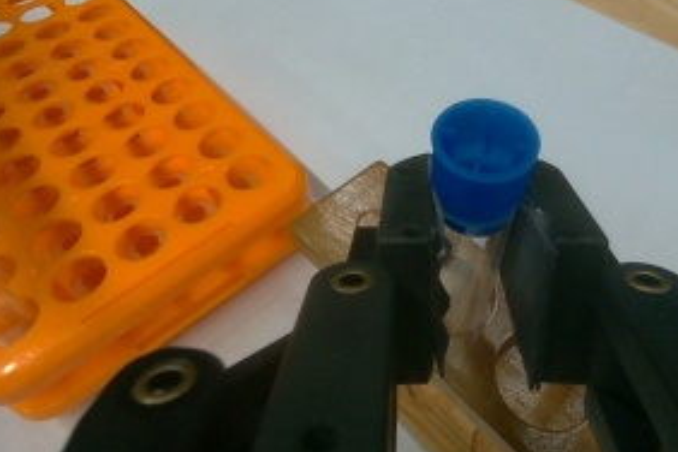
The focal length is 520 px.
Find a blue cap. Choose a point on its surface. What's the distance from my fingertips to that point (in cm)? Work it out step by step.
Where the fingertips would meet: pixel (458, 203), depth ≈ 11.2 cm
Blue cap: pixel (484, 131), depth ≈ 6.8 cm
Ahead = object depth − fingertip depth = 6.8 − 11.2 = -4.4 cm
Right of the fingertips ≈ 0.0 cm
Down from the fingertips ≈ -1.2 cm
Total distance = √(ahead² + right² + down²) = √((-4.4)² + 0.0² + (-1.2)²) = 4.6 cm
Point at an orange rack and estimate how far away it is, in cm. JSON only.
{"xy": [133, 181], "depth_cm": 20.3}
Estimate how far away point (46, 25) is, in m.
0.273
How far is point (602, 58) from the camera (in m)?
0.325
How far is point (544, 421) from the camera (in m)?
0.109
